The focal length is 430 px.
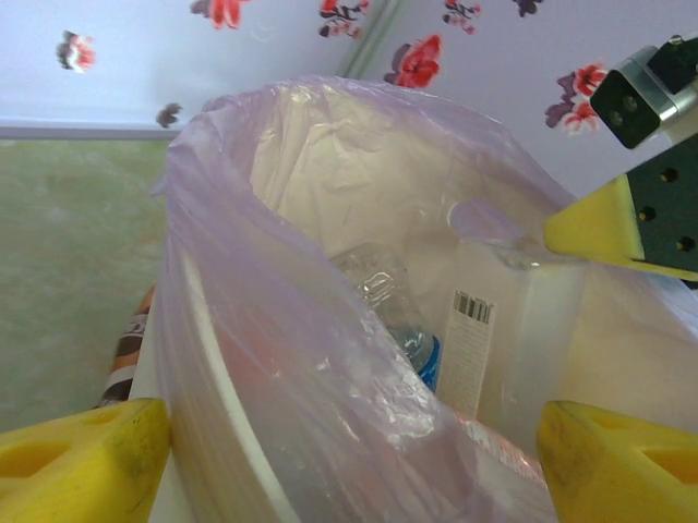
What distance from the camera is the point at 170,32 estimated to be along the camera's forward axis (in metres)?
0.520

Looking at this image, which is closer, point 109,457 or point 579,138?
point 109,457

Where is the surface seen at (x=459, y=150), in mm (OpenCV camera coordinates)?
(63, -63, 244)

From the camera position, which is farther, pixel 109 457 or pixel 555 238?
pixel 555 238

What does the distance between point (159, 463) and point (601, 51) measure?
677mm

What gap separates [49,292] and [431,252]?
13.13 inches

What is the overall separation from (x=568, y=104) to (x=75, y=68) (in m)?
0.625

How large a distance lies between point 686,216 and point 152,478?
19.9 centimetres

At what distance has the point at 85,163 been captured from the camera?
1.631 ft

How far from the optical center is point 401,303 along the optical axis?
28.6cm

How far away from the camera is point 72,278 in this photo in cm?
39.5

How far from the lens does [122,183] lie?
50.6cm

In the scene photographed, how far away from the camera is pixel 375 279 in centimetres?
28.0

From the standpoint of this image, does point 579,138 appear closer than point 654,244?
No

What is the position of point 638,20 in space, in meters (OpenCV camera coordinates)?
(0.360, -0.300, 0.528)

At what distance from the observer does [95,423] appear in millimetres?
77

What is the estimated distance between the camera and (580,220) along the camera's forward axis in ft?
0.603
